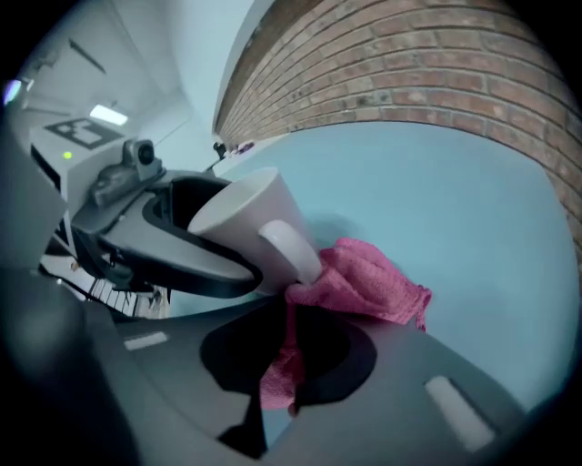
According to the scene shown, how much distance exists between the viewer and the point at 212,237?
71 millimetres

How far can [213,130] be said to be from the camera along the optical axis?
2444 mm

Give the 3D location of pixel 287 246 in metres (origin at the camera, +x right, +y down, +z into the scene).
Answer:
(-0.003, 0.007, 0.067)

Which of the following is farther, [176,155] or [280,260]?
[176,155]

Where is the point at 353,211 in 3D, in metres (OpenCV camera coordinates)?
(0.079, -0.028, 0.173)

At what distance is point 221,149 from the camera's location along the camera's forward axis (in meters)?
2.552

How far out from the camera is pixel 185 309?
0.568 ft

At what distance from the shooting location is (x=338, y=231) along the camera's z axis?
0.161 meters

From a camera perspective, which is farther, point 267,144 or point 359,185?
point 267,144

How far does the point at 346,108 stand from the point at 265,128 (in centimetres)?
83.2

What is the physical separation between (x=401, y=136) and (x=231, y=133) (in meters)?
2.403

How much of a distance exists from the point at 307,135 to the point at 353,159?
423 mm

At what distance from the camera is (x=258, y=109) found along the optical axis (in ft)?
2.817

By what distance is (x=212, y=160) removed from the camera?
3047mm

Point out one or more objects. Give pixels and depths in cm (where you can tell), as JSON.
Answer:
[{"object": "handle", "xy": [292, 251]}, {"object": "pink cloth", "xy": [364, 282], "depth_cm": 9.0}]

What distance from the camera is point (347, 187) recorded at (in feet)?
0.691

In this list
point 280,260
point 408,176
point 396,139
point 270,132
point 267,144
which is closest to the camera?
point 280,260

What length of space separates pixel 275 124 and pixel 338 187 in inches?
38.71
